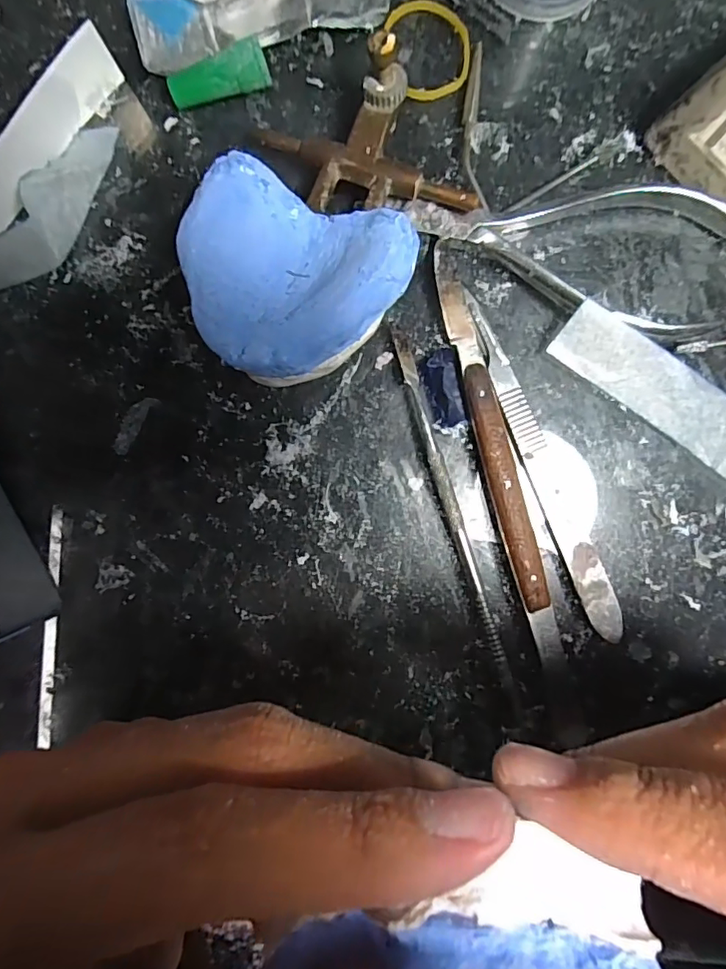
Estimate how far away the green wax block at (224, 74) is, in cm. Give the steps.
Edge pixels: (169, 92), (266, 61)
True span ≈ 3.4 cm
Span in the image = sqrt((266 - 169)^2 + (92 - 61)^2) = 102 px
Focal length ≈ 540 px
Distance = focal length * true span / span in the image = 540 * 3.4 / 102 = 18.0 cm
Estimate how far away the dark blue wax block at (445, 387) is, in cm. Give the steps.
Edge pixels: (436, 348), (450, 429)
True span ≈ 2.8 cm
Span in the image = sqrt((450 - 436)^2 + (429 - 348)^2) = 82 px
Distance = focal length * true span / span in the image = 540 * 2.8 / 82 = 18.4 cm
